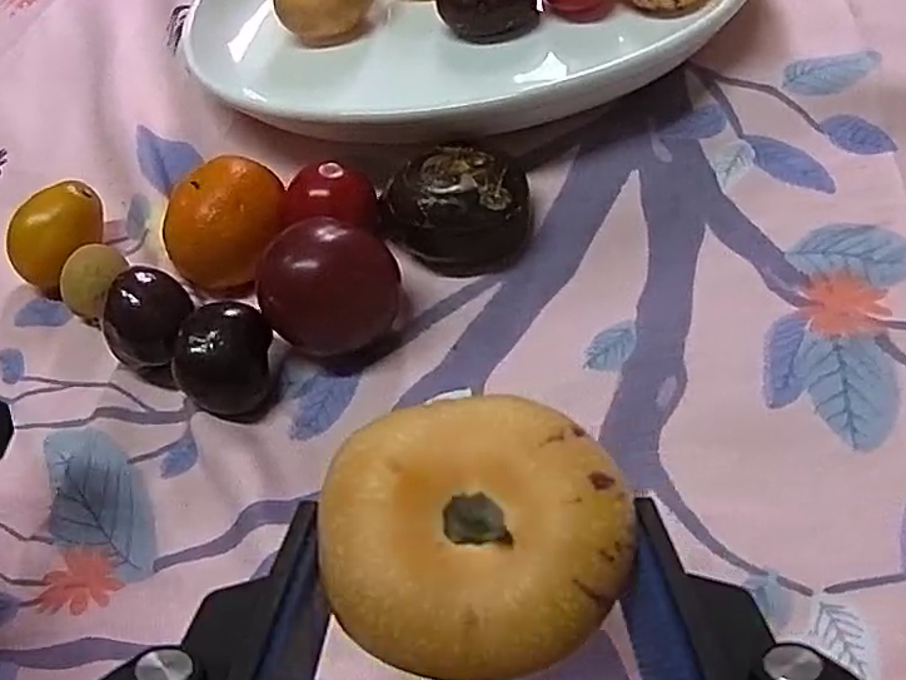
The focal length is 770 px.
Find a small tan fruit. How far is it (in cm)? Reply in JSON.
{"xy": [91, 268], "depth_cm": 24.2}
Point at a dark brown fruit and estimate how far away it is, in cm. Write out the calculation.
Position in the image: (453, 206)
Opposite edges: (382, 209), (529, 209)
Apparent span = 529 − 382 = 147 px
Physical span ≈ 4.5 cm
Depth = focal length × physical span ÷ apparent span = 770 × 4.5 ÷ 147 = 23.6 cm
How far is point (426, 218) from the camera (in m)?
0.224
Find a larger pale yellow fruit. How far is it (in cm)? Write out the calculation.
Position in the image: (474, 527)
Opposite edges: (319, 539), (633, 539)
Apparent span = 633 − 319 = 314 px
Physical span ≈ 4.3 cm
Depth = focal length × physical span ÷ apparent span = 770 × 4.3 ÷ 314 = 10.5 cm
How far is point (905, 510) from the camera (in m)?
0.159
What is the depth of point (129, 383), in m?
0.232
